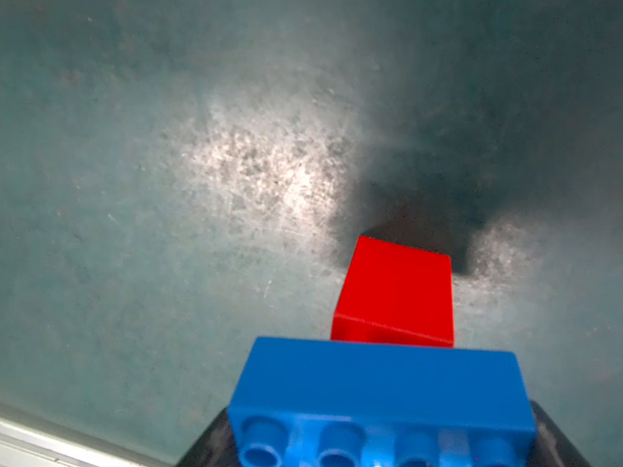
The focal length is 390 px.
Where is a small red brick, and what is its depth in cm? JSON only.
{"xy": [396, 287], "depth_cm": 11.6}
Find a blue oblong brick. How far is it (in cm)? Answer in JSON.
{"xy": [379, 384], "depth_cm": 8.0}
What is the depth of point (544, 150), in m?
0.116
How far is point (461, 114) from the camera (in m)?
0.116
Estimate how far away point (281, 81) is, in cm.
11.9
